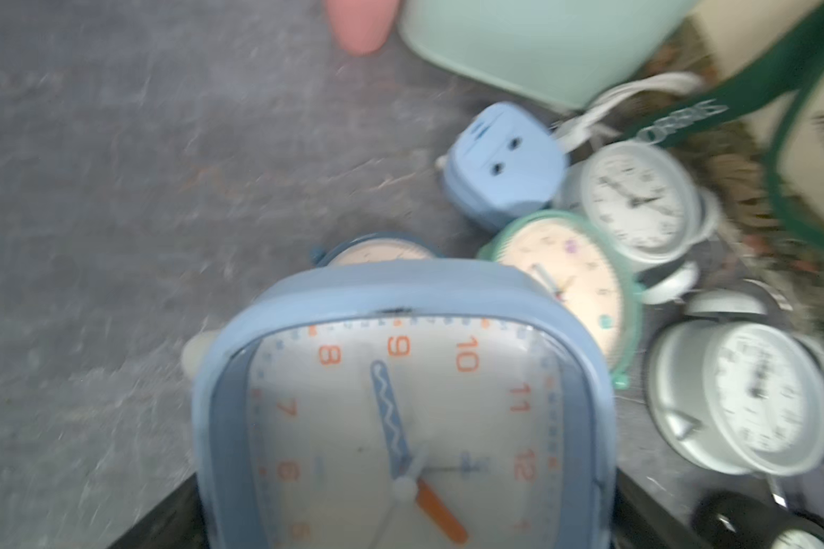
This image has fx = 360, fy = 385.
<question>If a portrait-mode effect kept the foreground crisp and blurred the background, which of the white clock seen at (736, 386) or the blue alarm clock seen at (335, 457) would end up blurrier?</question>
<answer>The white clock</answer>
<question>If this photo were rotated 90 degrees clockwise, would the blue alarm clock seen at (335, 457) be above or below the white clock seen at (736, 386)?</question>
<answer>Above</answer>
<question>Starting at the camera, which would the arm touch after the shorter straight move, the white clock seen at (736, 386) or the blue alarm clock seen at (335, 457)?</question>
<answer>The blue alarm clock</answer>
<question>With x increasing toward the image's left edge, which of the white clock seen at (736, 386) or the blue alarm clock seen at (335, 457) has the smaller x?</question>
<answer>The white clock</answer>
